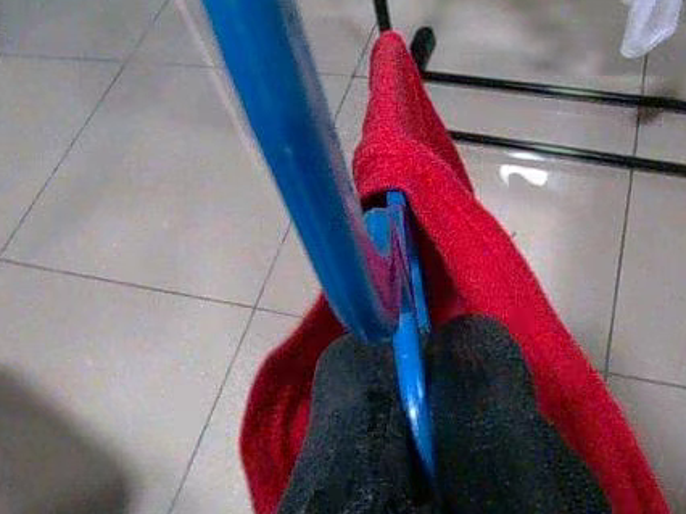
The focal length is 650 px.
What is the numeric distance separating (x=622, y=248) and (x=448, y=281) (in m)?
0.947

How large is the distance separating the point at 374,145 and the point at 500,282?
0.036 meters

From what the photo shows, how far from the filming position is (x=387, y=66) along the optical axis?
156 millimetres

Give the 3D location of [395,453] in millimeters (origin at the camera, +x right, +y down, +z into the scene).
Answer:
(5, 20, 64)

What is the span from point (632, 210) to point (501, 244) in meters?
0.991

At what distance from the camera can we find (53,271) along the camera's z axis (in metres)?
1.193

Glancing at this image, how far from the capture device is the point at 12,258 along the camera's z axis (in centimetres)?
121.5

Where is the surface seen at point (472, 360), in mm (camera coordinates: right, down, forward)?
(15, 12, 74)

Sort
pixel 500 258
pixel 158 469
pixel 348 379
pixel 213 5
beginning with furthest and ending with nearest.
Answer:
pixel 158 469 → pixel 500 258 → pixel 348 379 → pixel 213 5

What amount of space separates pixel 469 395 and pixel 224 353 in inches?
39.01

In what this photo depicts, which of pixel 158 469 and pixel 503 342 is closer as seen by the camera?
pixel 503 342

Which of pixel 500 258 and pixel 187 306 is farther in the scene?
pixel 187 306

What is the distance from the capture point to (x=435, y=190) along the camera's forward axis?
4.64 inches

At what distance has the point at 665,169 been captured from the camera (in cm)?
103.3

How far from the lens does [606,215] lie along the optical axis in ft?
3.335

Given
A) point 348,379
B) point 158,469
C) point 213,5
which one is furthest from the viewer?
point 158,469

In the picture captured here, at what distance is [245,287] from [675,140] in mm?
747

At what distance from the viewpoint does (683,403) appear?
834 millimetres

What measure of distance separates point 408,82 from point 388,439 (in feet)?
0.347

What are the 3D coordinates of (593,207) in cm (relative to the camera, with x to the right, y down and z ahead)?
(40.1, -7.9, 103.1)

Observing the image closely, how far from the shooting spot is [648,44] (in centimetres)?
75.6

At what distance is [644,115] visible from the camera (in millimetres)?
1113

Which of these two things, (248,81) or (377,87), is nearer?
(248,81)
